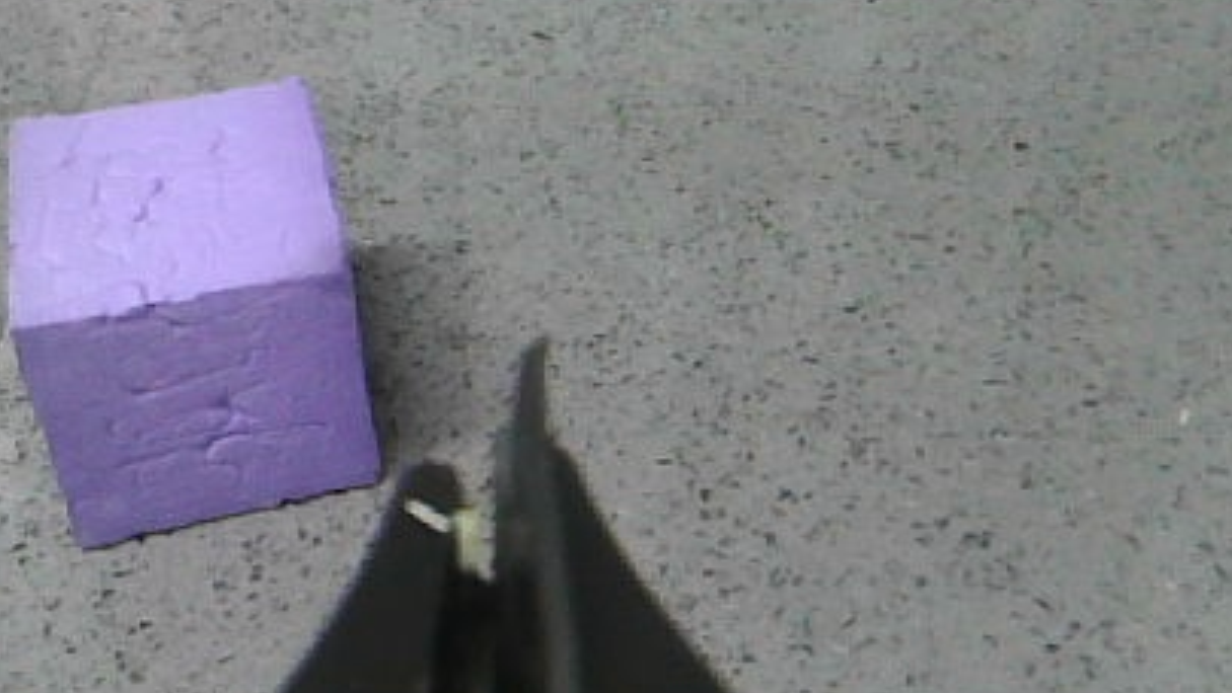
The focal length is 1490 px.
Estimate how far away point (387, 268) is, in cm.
34.4
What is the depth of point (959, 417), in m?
0.30
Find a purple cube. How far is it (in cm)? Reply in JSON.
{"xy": [184, 296], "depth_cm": 25.6}
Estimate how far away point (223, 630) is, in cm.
27.2
